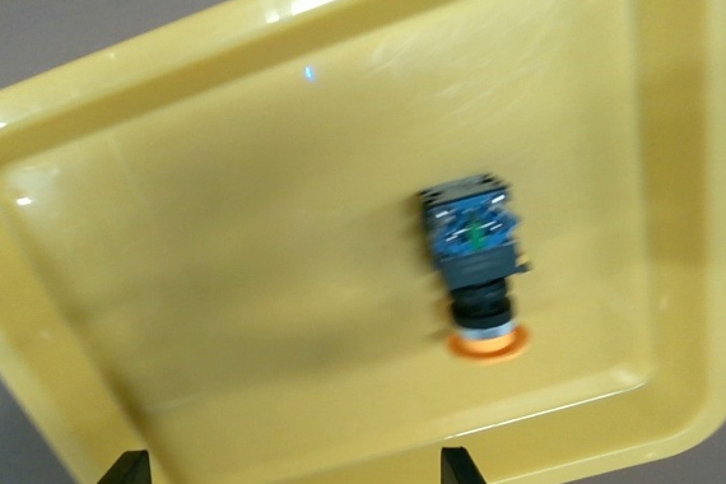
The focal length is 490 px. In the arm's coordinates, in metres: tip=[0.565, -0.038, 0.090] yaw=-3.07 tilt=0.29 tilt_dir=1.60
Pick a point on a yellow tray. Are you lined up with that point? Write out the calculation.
Yellow tray: at (171, 237)
Going straight down, the gripper lands at: (307, 320)
Gap right in the picture: about -0.063 m
Gap up in the picture: about 0.047 m
Picture right, in the arm's axes = (cos(yaw), sin(yaw)) = (cos(-3.07), sin(-3.07)) = (-0.997, -0.072)
Picture up, in the arm's axes = (-sin(yaw), cos(yaw)) = (0.072, -0.997)
Move = gap right * picture right + gap up * picture up = -0.063 * (-0.997, -0.072) + 0.047 * (0.072, -0.997) = (0.066, -0.042) m
Target = tip + move = (0.565, -0.038) + (0.066, -0.042) = (0.631, -0.080) m
Distance to move = sqrt(0.066^2 + (-0.042)^2) = 0.078 m
Lined up (within 0.02 m)? 0.078 >= 0.02, so no
